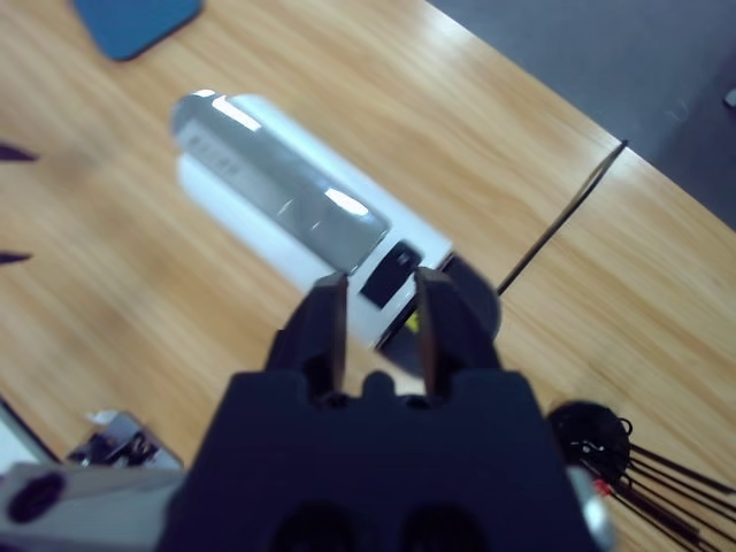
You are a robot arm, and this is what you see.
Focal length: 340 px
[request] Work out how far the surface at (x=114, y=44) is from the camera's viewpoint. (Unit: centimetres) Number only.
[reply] 47.7
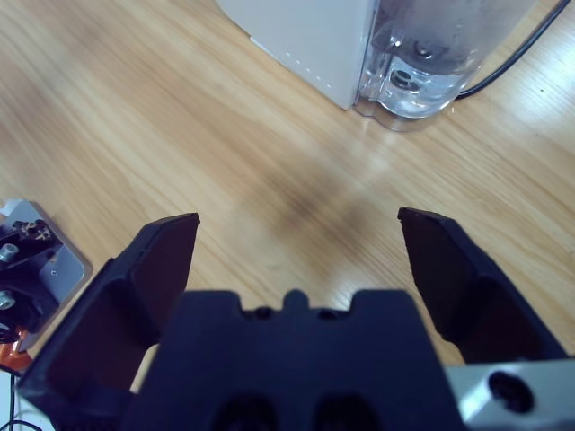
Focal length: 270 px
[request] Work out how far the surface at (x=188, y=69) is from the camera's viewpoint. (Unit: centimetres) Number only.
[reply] 27.0
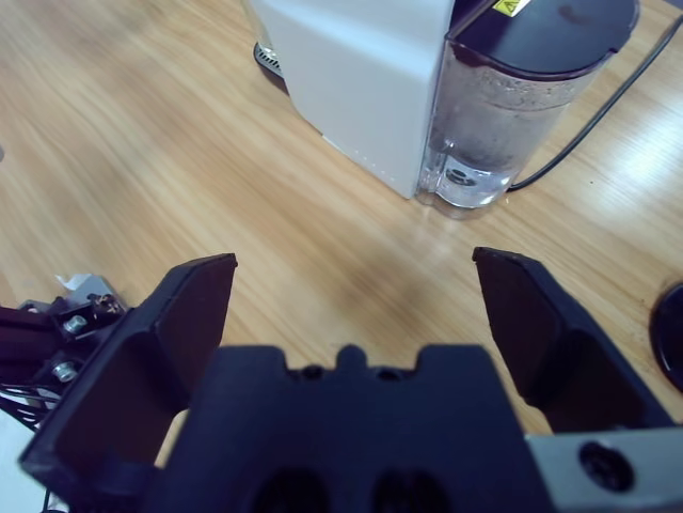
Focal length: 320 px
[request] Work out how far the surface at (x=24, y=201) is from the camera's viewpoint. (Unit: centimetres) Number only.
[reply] 37.1
